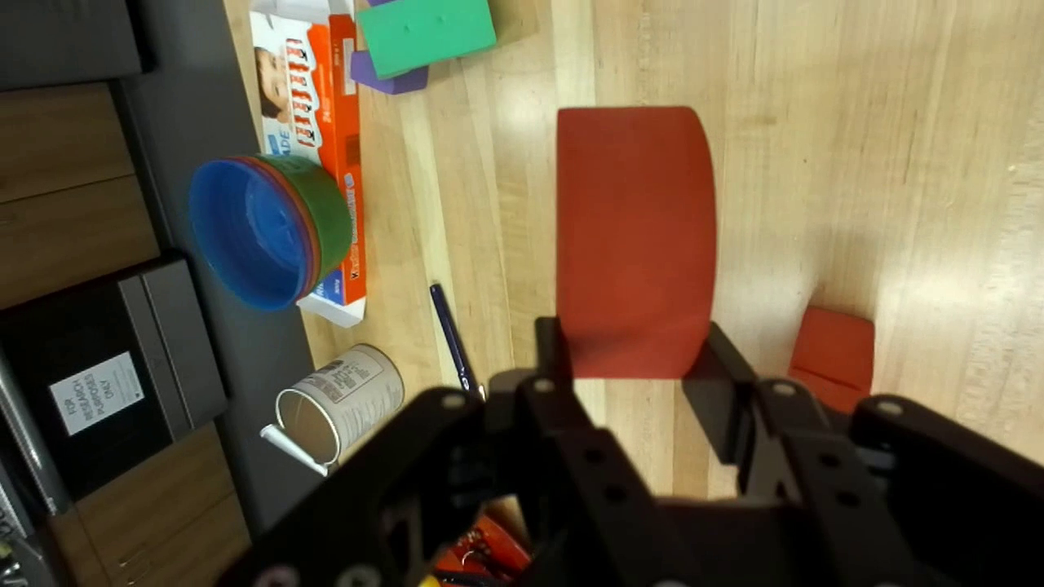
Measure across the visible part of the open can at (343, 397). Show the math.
Physical span ≈ 11.1 cm
Opposite edges: (293, 443), (387, 357)
Span in pixels = √((387 − 293)² + (443 − 357)²) = 127 px
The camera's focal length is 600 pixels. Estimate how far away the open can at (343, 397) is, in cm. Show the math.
Depth = focal length × physical span ÷ span in pixels = 600 × 11.1 ÷ 127 = 52.4 cm
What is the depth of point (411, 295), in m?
0.52
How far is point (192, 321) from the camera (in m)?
2.58
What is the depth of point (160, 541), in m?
2.67
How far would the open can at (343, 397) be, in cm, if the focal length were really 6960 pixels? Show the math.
Depth = focal length × physical span ÷ span in pixels = 6960 × 11.1 ÷ 127 = 608.3 cm
